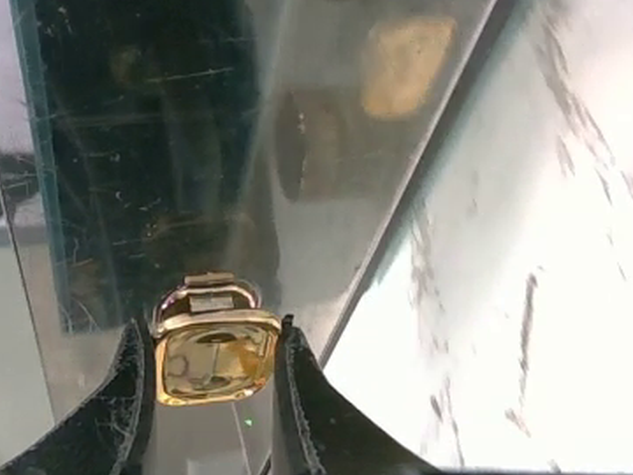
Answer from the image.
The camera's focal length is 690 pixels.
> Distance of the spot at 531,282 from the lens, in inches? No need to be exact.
About 10 in.
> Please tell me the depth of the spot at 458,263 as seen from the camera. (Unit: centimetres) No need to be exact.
Close to 29 cm.
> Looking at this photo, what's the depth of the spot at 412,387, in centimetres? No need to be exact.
34 cm or so.
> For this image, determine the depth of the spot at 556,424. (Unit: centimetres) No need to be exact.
Its depth is about 24 cm.
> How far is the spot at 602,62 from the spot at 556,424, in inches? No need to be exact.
Roughly 5 in in a straight line.
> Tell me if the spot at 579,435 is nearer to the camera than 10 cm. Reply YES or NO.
NO
